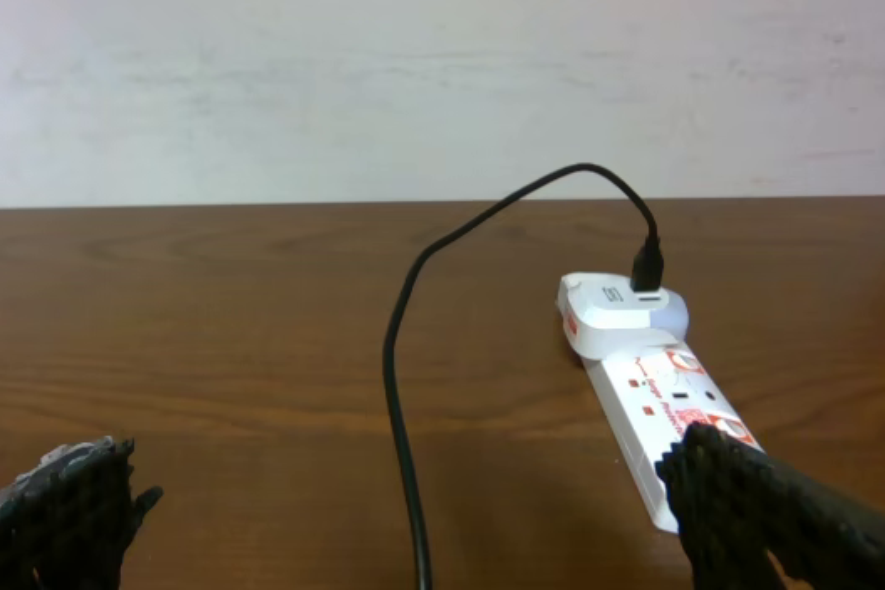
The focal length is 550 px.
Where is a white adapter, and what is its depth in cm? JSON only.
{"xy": [624, 324], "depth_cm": 32.8}
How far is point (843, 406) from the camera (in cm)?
32.8
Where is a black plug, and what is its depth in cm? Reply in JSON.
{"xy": [647, 272], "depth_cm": 33.4}
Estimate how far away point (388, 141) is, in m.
0.59
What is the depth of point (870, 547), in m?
0.06
